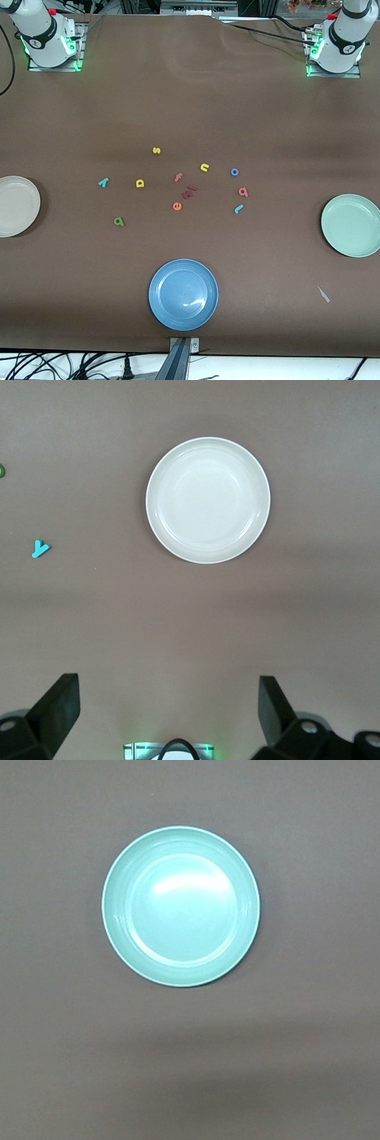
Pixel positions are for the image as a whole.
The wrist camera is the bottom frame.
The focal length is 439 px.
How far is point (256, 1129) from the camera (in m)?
0.607
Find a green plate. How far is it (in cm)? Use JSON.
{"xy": [180, 906], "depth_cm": 56.1}
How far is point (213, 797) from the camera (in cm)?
54.5
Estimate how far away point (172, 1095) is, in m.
0.602
